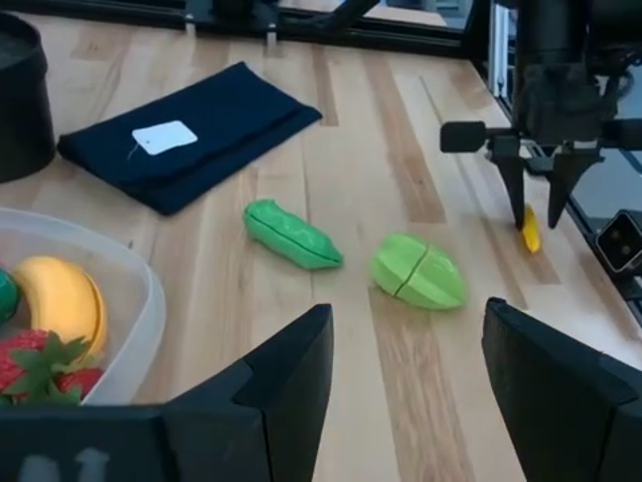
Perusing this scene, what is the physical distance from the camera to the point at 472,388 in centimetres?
29.0

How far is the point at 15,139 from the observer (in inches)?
14.30

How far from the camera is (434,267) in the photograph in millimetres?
315

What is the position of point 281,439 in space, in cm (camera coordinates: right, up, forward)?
(-0.6, -3.0, 6.6)

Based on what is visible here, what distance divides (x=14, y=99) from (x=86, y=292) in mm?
170

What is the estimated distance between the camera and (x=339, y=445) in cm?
26.0

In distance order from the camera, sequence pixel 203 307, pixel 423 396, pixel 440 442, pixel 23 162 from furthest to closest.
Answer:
1. pixel 23 162
2. pixel 203 307
3. pixel 423 396
4. pixel 440 442

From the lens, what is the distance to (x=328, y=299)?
0.332 m

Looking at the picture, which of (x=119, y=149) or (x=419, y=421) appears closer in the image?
(x=419, y=421)

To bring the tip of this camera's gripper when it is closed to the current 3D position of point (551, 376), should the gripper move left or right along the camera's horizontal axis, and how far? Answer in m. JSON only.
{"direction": "right", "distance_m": 0.017}

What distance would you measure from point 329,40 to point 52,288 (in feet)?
1.730

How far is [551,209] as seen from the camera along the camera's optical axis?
395 millimetres

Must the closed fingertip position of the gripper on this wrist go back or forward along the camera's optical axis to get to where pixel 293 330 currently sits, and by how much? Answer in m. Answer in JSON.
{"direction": "back", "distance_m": 0.018}

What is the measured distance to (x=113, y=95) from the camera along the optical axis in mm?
492

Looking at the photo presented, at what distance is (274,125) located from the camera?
0.476 meters

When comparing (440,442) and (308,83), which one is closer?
(440,442)

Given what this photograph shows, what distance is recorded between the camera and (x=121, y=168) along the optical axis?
384mm

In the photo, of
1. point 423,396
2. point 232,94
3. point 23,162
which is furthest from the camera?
point 232,94

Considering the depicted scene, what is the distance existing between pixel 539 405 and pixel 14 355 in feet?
0.774

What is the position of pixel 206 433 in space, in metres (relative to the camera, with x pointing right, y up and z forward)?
(-0.011, -0.019, 0.044)

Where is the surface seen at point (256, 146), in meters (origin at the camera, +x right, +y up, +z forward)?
(-0.065, 0.096, 0.449)

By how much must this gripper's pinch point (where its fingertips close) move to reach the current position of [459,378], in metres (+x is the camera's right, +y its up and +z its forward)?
(0.076, -0.076, 0.187)

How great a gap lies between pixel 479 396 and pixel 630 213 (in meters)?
0.226

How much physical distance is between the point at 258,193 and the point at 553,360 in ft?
1.173

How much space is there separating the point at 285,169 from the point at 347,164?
6.5 centimetres

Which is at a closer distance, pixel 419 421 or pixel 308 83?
pixel 419 421

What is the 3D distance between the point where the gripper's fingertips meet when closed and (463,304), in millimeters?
252
